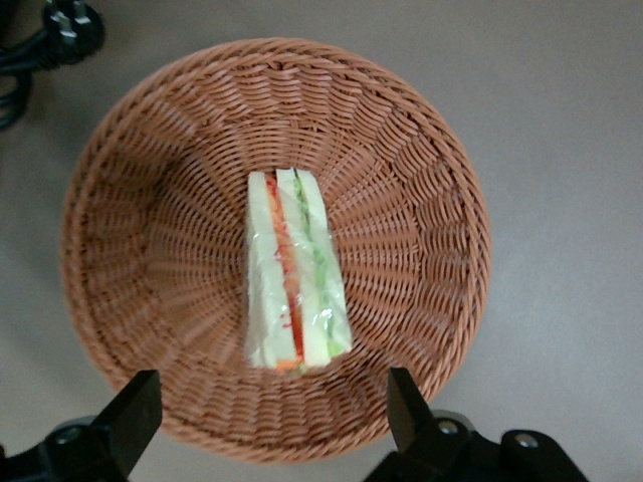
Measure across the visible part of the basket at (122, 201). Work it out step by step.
Actual span ≈ 28.8 cm
Opposite edges: (104, 372), (446, 125)
Span in the image = sqrt((446 - 104)^2 + (372 - 125)^2) = 422 px
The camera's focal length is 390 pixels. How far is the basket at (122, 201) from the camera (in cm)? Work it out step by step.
Depth = focal length * actual span / span in the image = 390 * 28.8 / 422 = 26.6 cm
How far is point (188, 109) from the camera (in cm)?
27.1
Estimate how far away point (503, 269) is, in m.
0.314
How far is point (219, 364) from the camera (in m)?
0.313
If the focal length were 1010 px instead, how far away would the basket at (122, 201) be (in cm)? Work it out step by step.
Depth = focal length * actual span / span in the image = 1010 * 28.8 / 422 = 68.9 cm
